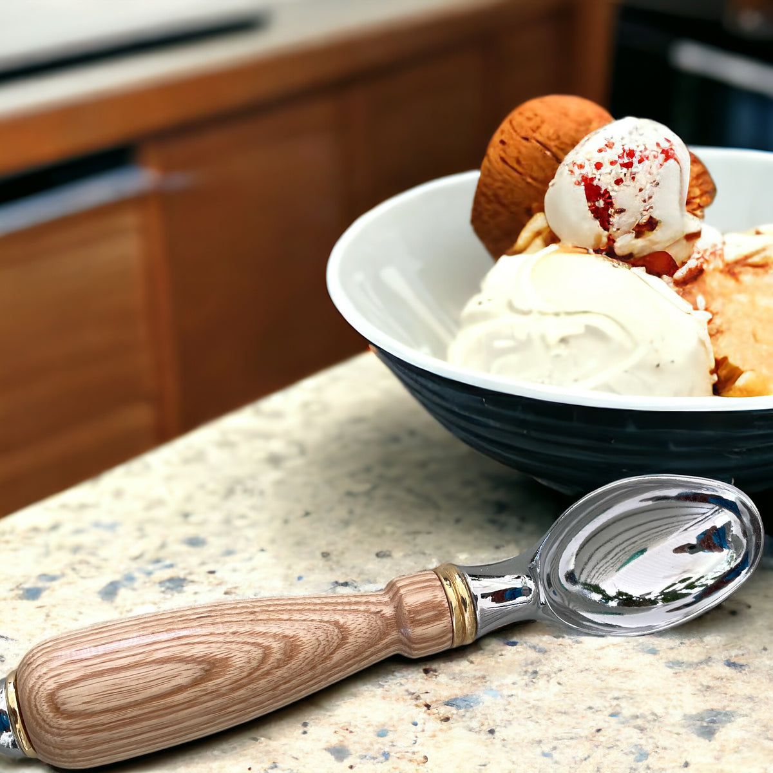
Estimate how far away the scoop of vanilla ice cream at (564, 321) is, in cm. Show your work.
Edges: (460, 314), (712, 349)
True span ~ 7.3 cm
Span in the image = sqrt((712 - 460)**2 + (349 - 314)**2) = 254 px
Focal length ~ 1860 px
Distance from the camera = focal length * true span / span in the image = 1860 * 7.3 / 254 = 53.5 cm
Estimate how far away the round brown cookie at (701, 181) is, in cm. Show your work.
Edges: (689, 151), (702, 218)
True span ~ 2.1 cm
Span in the image = sqrt((702 - 689)**2 + (218 - 151)**2) = 68 px
Distance from the camera = focal length * true span / span in the image = 1860 * 2.1 / 68 = 57.4 cm
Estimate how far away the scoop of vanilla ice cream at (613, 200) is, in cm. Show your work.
Edges: (546, 219), (699, 219)
True span ~ 4.5 cm
Span in the image = 699 - 546 = 153 px
Distance from the camera = focal length * true span / span in the image = 1860 * 4.5 / 153 = 54.7 cm
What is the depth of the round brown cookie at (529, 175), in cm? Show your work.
Edges: (592, 101), (483, 245)
True span ~ 5.6 cm
Span in the image = sqrt((592 - 483)**2 + (245 - 101)**2) = 181 px
Distance from the camera = focal length * true span / span in the image = 1860 * 5.6 / 181 = 57.5 cm
